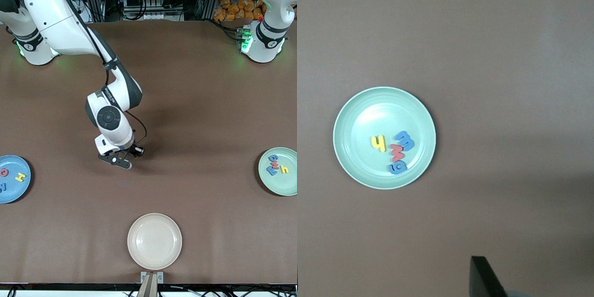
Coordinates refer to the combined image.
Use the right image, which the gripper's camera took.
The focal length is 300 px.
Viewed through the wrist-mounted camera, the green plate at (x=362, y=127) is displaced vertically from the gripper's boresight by 89 millimetres up.
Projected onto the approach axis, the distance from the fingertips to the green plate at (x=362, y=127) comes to 432 millimetres.
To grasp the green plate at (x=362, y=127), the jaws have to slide left.
